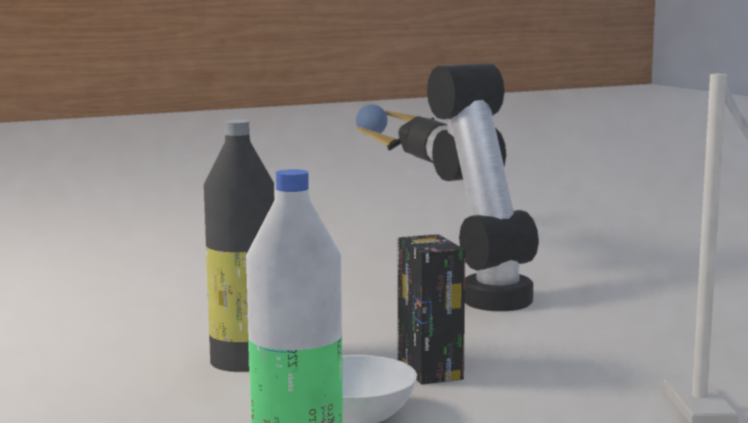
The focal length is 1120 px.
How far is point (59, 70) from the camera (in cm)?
386.4
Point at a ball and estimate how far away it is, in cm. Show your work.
Position in the image: (372, 118)
Opposite edges: (358, 113), (386, 121)
Size in pixels = √((386 - 358)² + (121 - 113)²) = 29 px
Real size ≈ 5.3 cm
Distance from the camera = focal length · real size / size in pixels = 1120 · 5.3 / 29 = 204.7 cm
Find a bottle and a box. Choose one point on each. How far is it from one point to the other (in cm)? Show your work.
Bottle: pixel (295, 312), depth ≈ 100.5 cm
Box: pixel (431, 307), depth ≈ 133.9 cm
Offset in the image plane ≈ 14.2 cm
Depth offset = 133.9 - 100.5 = 33.4 cm
Straight-line distance = √(offset in the image plane² + depth offset²) = √(14.2² + 33.4²) = 36.3 cm
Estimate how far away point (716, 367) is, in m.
1.410
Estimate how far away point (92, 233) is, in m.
2.161
